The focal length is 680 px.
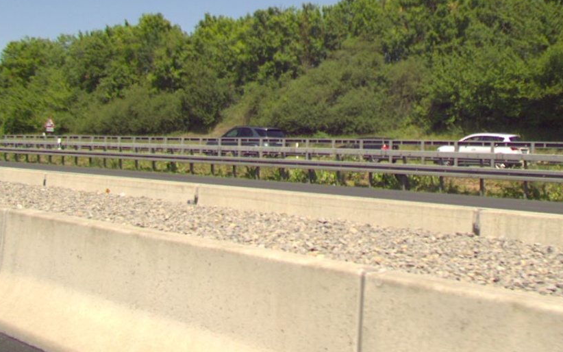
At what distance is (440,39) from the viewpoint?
1889 inches

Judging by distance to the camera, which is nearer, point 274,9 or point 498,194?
point 498,194

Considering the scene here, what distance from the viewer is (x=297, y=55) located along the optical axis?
5790 centimetres

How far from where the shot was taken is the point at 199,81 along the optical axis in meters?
61.0

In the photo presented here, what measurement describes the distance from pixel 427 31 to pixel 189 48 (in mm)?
25365

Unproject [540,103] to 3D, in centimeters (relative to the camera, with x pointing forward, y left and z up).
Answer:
(3941, -1524, 411)

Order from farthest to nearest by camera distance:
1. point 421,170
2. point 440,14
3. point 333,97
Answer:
point 333,97
point 440,14
point 421,170

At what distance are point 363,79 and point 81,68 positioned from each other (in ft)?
135

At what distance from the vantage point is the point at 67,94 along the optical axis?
256ft

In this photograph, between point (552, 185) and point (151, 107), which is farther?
point (151, 107)

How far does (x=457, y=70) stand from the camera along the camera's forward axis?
140ft

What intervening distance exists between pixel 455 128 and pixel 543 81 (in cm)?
731

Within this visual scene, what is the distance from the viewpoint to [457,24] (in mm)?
46419

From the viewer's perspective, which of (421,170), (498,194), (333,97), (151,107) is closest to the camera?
(498,194)

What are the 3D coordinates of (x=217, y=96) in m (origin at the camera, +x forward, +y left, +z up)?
(60.83, 5.69, 6.91)

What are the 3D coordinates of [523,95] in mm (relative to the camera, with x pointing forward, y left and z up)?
(41009, -14838, 4784)

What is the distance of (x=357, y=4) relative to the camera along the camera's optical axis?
2415 inches

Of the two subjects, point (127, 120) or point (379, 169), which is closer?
point (379, 169)

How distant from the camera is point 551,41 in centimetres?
4017

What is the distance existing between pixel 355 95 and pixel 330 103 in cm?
200

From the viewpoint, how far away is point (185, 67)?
67.1 metres

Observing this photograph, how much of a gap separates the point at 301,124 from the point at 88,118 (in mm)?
31398

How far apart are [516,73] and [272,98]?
920 inches
